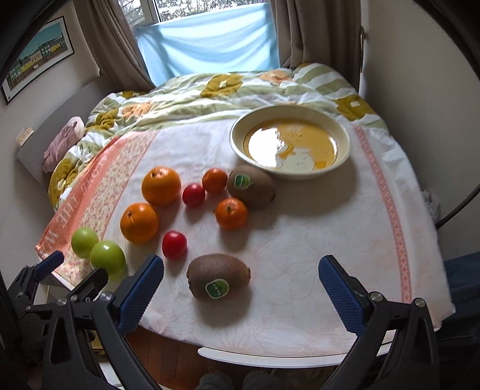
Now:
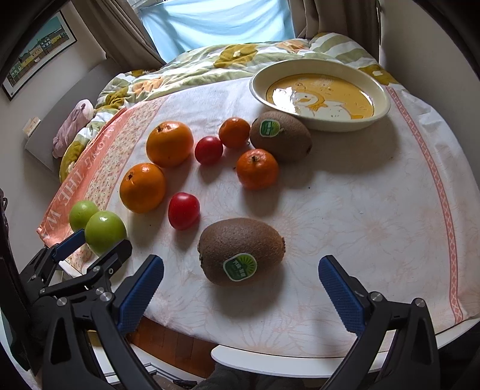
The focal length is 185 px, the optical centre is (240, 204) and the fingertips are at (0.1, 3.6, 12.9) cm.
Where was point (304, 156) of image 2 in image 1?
[270, 202]
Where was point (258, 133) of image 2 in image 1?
[233, 185]
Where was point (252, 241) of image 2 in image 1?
[225, 271]
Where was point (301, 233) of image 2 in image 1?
[263, 264]
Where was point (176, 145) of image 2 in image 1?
[167, 189]
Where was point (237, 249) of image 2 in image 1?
[215, 276]
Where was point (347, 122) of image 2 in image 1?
[307, 173]
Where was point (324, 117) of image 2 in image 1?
[290, 167]
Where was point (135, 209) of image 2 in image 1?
[133, 240]
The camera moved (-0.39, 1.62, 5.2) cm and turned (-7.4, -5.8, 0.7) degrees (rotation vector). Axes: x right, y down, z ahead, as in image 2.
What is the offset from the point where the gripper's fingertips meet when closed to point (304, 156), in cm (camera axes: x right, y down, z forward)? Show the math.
Match in image 1: (270, 202)
Lens distortion: too large to triangulate
Depth ≈ 16.7 cm
Right of the camera ≈ 6.3 cm
Down from the camera ≈ -4.7 cm
Offset = (right, down, depth) - fingertips = (6.3, -4.7, 16.7) - (0.1, 3.6, 12.9) = (6.2, -8.3, 3.8) cm
If I closed now, would that point be between the fingertips? no
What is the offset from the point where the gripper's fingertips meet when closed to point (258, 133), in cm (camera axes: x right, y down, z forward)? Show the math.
Match in image 1: (233, 185)
Lens distortion: too large to triangulate
Depth ≈ 17.0 cm
Right of the camera ≈ 1.8 cm
Down from the camera ≈ -7.0 cm
Offset = (right, down, depth) - fingertips = (1.8, -7.0, 17.0) - (0.1, 3.6, 12.9) = (1.7, -10.6, 4.1) cm
If I closed now, would that point be between the fingertips? no
